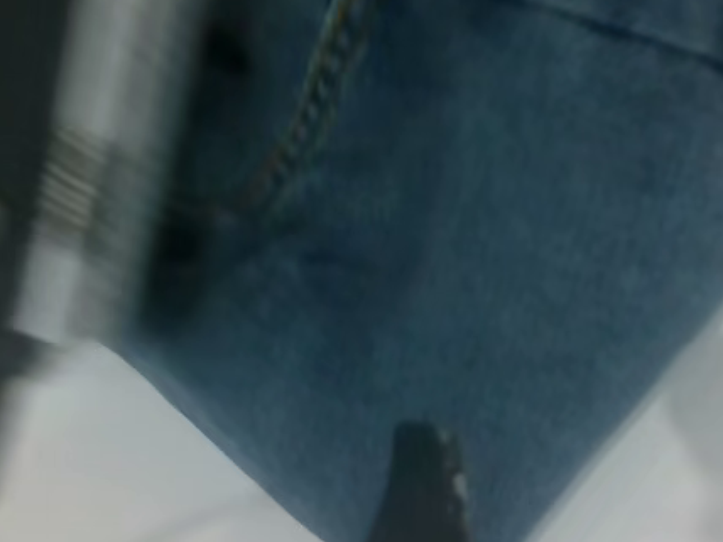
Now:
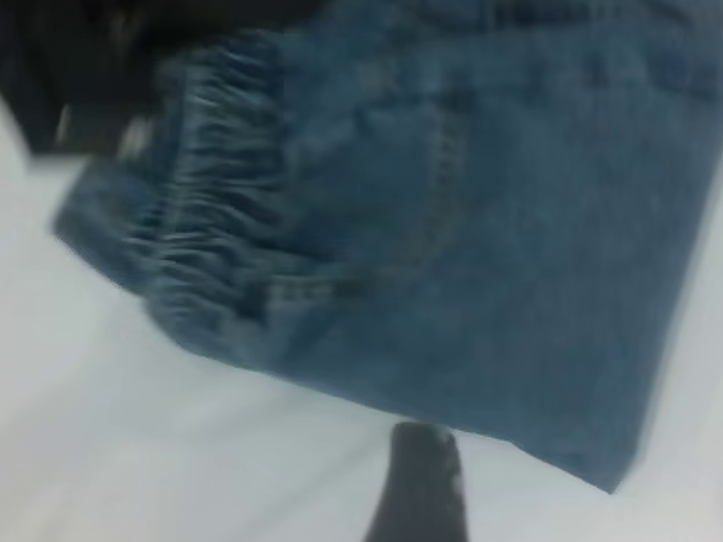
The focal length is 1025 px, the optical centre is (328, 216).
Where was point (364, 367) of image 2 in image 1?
[295, 376]
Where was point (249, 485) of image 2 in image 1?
[169, 530]
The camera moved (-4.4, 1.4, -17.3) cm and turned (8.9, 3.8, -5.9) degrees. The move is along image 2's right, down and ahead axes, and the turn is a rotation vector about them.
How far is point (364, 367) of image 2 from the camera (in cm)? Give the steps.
Same point in image 1: (295, 376)
Lens distortion: small
Corrected for the turn = (295, 376) rotated by (-8.9, -3.8, 5.9) degrees = (199, 537)
Parallax in y = 537 − 367 = 170 px
Pixels from centre = 537 − 216 = 321 px
Depth = (focal length × move down − pixels from centre × move ahead) / parallax = (1025 × 1.4 − 321 × (-17.3)) / 170 = (1435 − (-5553.3)) / 170 = 6988.3 / 170 = 41.1 cm
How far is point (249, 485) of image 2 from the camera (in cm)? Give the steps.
Same point in image 1: (169, 530)
Lens distortion: small
Corrected for the turn = (169, 530) rotated by (-8.9, -3.8, 5.9) degrees = (44, 697)
Parallax in y = 697 − 485 = 212 px
Pixels from centre = 697 − 216 = 481 px
Depth = (focal length × move down − pixels from centre × move ahead) / parallax = (1025 × 1.4 − 481 × (-17.3)) / 212 = (1435 − (-8321.3)) / 212 = 9756.3 / 212 = 46.0 cm
